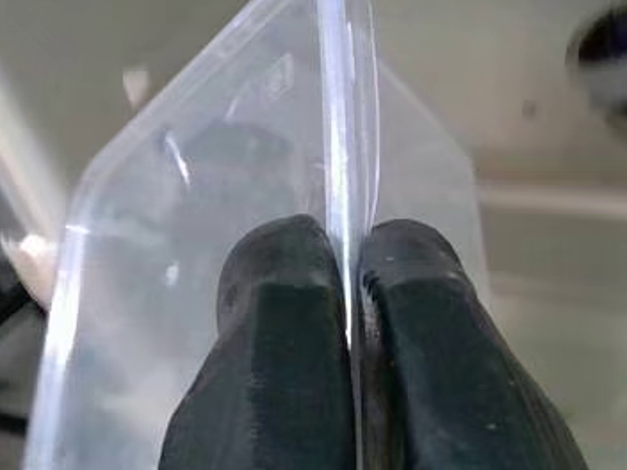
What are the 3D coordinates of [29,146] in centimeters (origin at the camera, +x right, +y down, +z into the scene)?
(-11.9, -3.7, 29.6)

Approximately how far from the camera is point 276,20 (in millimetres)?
148

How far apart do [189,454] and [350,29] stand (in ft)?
0.222

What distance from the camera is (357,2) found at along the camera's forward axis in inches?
4.24

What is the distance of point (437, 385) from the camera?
62mm

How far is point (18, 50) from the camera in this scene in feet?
0.929

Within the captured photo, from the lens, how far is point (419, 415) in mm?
61

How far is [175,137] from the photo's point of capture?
0.170m

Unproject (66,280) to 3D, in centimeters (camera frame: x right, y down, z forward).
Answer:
(-7.4, 1.4, 21.3)

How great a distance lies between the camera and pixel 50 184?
309 mm

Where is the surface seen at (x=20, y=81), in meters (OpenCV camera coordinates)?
(-0.119, -0.063, 0.285)

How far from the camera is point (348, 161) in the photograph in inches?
3.91

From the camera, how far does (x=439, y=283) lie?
75 millimetres
